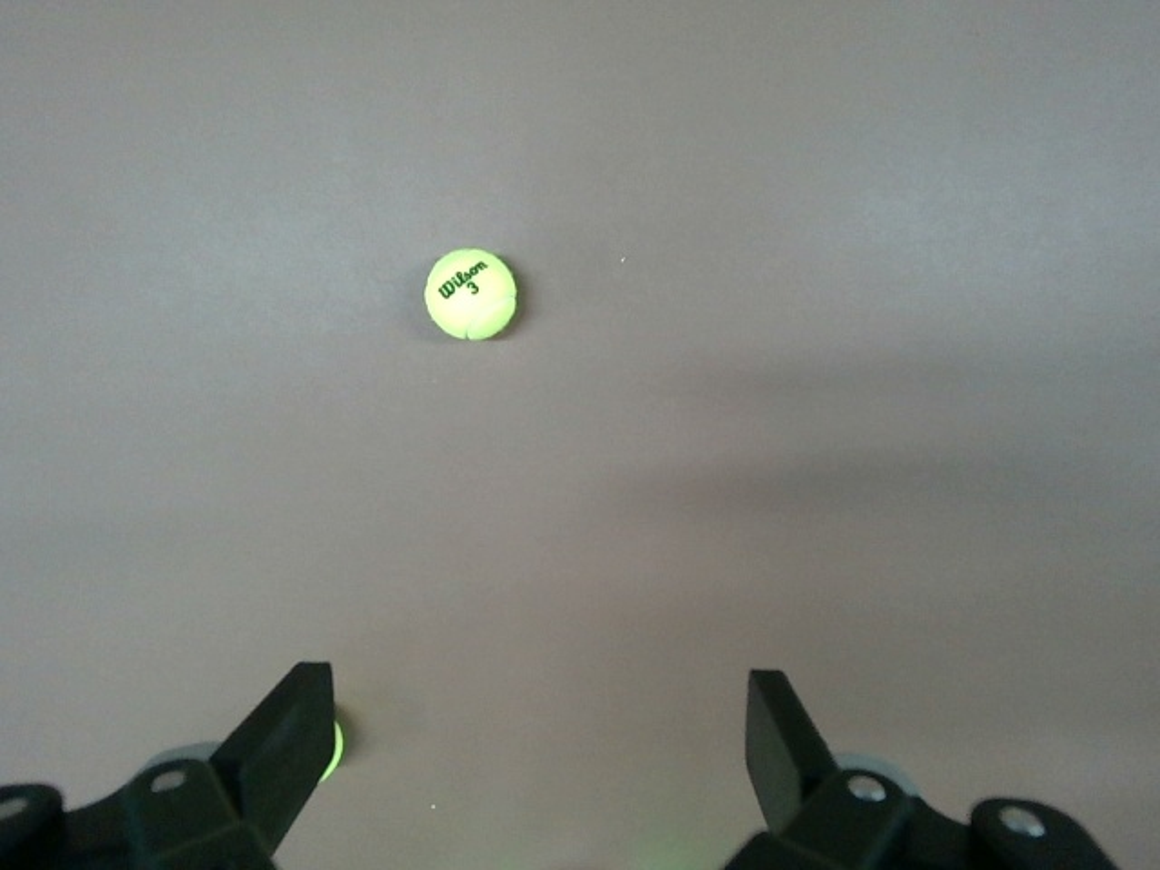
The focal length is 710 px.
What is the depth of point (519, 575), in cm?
61.9
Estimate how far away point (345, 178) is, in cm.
55.4
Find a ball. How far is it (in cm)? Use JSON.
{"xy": [472, 294], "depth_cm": 51.1}
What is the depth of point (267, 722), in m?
0.123
